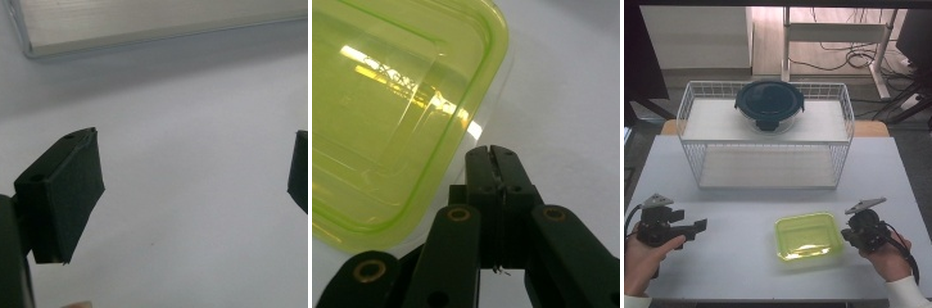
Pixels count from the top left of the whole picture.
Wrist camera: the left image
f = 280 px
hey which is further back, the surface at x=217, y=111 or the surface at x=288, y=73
The surface at x=288, y=73
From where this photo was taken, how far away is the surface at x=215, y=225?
18.4 cm
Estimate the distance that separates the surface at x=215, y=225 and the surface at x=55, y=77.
15.5 cm
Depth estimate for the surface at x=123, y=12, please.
23.5 cm
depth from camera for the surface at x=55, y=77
20.9 cm
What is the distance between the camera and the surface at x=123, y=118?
20.6 cm
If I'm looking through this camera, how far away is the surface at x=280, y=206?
20.1 cm
